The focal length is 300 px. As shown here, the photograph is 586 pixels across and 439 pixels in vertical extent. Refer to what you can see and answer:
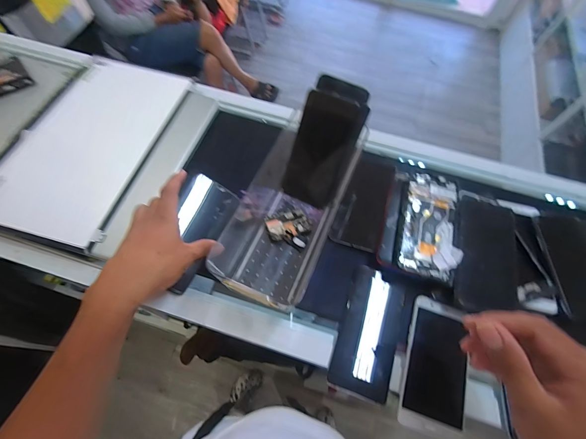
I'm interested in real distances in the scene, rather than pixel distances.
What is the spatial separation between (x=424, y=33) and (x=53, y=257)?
2.734 metres

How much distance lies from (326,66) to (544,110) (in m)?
1.293

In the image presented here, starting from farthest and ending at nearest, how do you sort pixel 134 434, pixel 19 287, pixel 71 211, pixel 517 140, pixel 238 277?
pixel 517 140 > pixel 134 434 > pixel 19 287 > pixel 71 211 > pixel 238 277

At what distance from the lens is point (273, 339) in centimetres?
37.6

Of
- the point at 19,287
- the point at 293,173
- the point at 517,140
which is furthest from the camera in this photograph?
the point at 517,140

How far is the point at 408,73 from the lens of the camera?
2.066 m

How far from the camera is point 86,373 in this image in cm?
27.8

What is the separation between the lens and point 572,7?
5.044ft

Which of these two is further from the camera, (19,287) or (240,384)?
(240,384)

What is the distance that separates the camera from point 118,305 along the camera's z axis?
11.30 inches

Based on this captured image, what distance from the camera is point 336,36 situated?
2229 millimetres

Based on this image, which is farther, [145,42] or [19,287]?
[145,42]

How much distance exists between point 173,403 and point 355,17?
2789mm

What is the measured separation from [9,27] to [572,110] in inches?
82.69

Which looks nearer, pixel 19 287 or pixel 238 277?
pixel 238 277

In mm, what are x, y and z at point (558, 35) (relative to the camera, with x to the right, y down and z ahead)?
(1438, -999, 1611)

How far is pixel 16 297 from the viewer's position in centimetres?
97.0

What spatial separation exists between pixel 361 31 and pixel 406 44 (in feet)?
1.160

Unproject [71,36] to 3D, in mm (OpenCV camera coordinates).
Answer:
(-756, -626, 1014)

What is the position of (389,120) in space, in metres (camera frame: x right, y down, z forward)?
(0.584, -0.596, 1.799)

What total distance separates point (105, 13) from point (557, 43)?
225.3cm

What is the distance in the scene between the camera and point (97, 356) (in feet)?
0.928

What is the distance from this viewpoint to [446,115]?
1.887 metres
